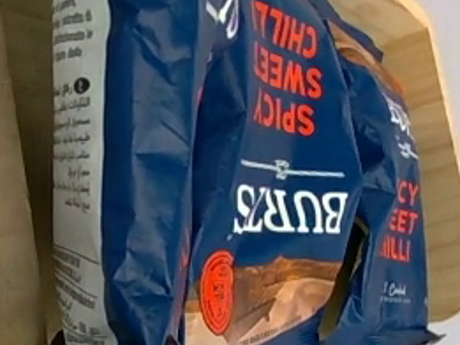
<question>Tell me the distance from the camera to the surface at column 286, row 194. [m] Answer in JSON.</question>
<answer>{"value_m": 0.277}</answer>
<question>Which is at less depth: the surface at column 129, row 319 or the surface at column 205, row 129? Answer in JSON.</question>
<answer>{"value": "surface at column 129, row 319"}</answer>
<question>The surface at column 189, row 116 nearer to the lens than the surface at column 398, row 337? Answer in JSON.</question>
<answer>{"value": true}</answer>
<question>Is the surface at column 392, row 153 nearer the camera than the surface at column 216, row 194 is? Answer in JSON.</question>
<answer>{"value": false}</answer>
